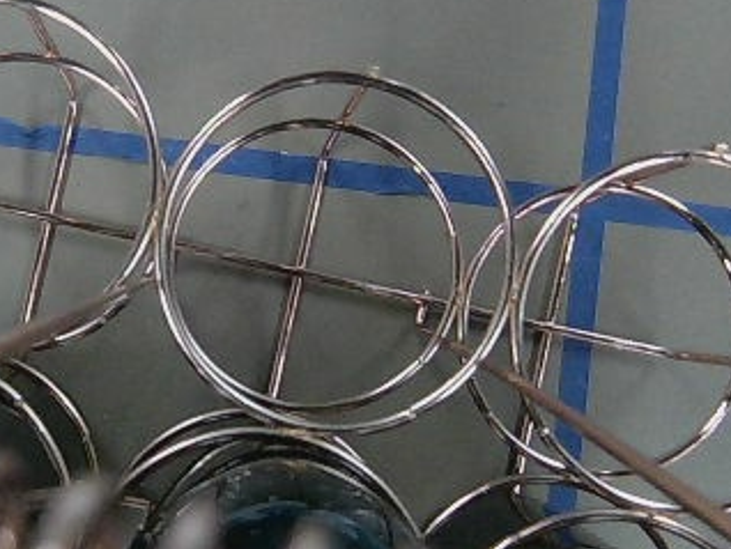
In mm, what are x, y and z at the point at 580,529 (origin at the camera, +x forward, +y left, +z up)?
(360, -70, -84)

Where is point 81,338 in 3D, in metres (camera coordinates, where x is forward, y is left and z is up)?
(0.351, 0.096, -0.022)

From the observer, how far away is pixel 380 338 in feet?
1.194

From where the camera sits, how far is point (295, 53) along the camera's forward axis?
0.365m

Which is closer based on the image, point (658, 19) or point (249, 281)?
point (249, 281)

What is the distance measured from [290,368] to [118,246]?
72 millimetres

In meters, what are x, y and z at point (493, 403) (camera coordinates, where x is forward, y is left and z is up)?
(0.366, -0.043, -0.044)

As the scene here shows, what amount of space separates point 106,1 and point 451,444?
191 mm

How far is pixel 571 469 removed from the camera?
0.354m

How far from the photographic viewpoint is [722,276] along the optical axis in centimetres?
38.0

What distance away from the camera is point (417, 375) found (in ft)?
1.192

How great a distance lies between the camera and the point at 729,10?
386mm

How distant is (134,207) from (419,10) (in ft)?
0.391

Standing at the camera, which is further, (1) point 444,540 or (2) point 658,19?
(2) point 658,19

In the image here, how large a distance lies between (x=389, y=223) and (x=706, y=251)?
0.109 metres

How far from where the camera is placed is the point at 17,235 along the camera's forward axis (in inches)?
13.78

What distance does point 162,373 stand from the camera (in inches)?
13.94

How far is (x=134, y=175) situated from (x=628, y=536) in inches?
8.08

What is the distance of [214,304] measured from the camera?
1.171 feet
